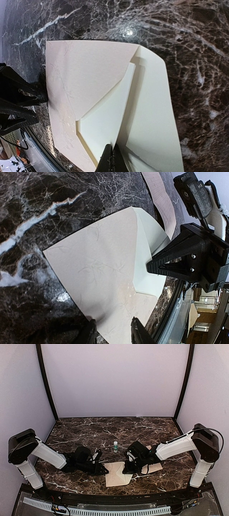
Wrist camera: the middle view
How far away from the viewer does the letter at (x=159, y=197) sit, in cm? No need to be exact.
Estimated at 23cm.
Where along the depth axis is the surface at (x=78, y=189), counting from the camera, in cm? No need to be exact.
It's about 9cm away.
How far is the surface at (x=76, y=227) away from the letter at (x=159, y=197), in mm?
Roughly 217mm.
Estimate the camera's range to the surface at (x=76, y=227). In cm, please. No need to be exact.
Around 9cm.
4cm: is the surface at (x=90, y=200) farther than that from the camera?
Yes
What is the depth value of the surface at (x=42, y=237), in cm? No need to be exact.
I'd estimate 7cm.
